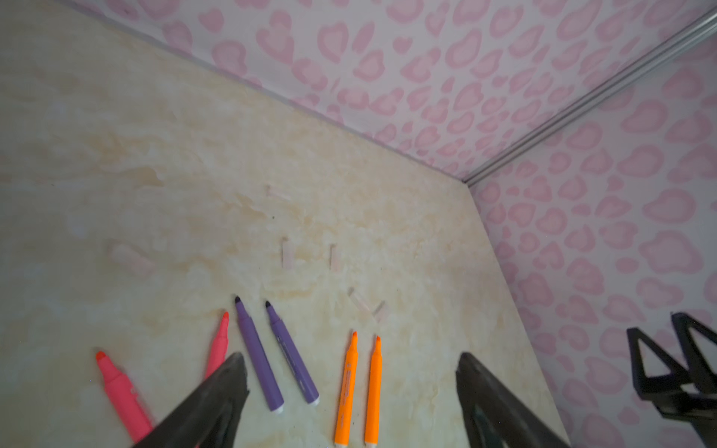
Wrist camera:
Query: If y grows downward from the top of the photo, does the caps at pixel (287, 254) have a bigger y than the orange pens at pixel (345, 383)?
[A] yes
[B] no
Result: [B]
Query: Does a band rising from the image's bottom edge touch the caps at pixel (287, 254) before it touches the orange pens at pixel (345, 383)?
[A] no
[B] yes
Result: [A]
